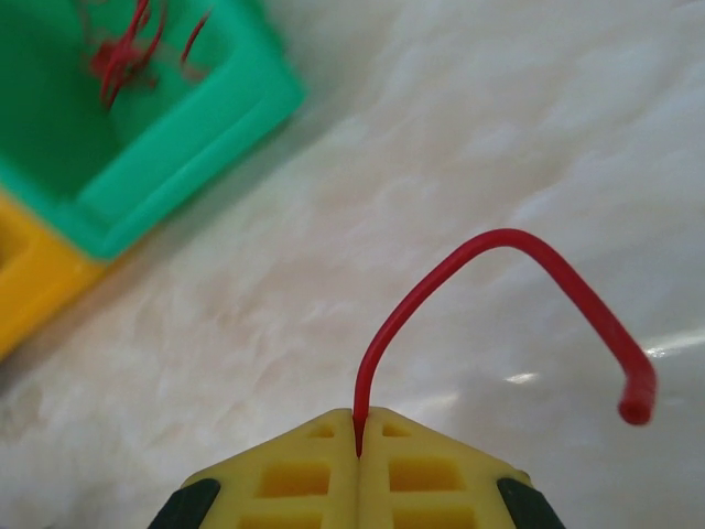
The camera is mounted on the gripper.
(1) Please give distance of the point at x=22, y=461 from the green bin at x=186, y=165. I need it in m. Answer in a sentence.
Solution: The vector from the point at x=22, y=461 to the green bin at x=186, y=165 has a length of 0.200 metres.
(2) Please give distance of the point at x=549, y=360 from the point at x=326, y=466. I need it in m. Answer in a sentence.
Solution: The vector from the point at x=549, y=360 to the point at x=326, y=466 has a length of 0.095 metres.
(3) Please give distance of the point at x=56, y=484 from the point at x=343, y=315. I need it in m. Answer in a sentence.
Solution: The vector from the point at x=56, y=484 to the point at x=343, y=315 has a length of 0.186 metres.
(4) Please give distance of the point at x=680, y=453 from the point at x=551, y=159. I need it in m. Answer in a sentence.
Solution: The vector from the point at x=680, y=453 to the point at x=551, y=159 has a length of 0.096 metres.
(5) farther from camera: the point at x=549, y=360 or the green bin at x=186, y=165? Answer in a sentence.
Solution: Depth comparison of the point at x=549, y=360 and the green bin at x=186, y=165: the farther is the green bin at x=186, y=165.
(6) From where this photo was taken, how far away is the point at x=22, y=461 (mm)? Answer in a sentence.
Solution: The point at x=22, y=461 appears at a camera distance of 239 millimetres.
